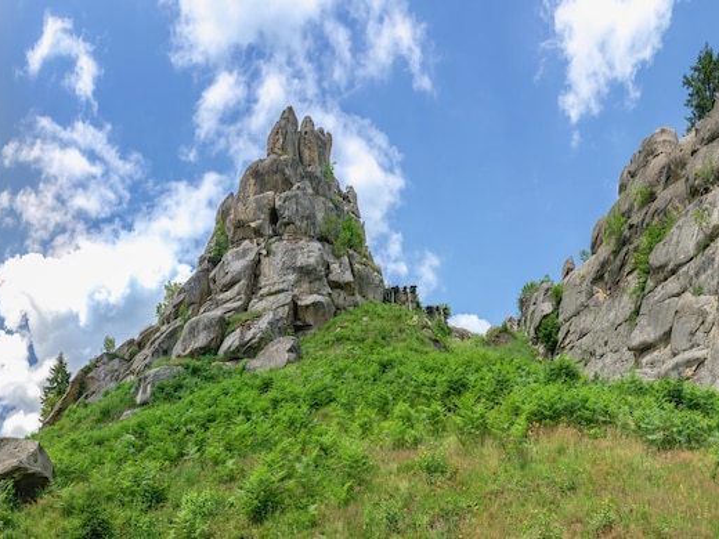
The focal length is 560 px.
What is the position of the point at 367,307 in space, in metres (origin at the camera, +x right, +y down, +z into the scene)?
(0.56, 2.99, 43.97)

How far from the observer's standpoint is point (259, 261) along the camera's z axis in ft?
149

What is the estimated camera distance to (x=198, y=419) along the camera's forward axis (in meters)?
20.5

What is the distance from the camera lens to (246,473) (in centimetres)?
1407

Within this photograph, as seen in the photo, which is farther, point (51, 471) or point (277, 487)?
point (51, 471)

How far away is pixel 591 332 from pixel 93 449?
98.3 feet

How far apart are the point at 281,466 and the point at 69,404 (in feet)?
121

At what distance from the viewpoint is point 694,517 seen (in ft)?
29.5

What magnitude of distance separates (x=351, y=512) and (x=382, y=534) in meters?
1.10

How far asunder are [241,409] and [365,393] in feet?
16.0

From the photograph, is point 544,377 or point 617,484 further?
point 544,377

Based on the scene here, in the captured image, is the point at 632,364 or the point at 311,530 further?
the point at 632,364

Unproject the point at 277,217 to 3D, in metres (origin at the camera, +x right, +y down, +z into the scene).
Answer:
(-7.32, -4.59, 49.07)

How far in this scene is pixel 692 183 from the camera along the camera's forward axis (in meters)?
31.9

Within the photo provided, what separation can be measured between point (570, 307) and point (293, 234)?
891 inches

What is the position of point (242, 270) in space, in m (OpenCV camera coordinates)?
(-9.38, 0.05, 44.23)

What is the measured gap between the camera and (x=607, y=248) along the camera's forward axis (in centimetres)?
3937

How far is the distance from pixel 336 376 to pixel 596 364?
18.5 m

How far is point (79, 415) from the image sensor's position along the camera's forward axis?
1324 inches

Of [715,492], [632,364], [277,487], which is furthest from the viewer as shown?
[632,364]

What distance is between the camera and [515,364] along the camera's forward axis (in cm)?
2233

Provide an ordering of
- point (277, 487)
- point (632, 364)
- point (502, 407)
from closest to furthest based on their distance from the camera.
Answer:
1. point (277, 487)
2. point (502, 407)
3. point (632, 364)

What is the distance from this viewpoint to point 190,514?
1127 cm
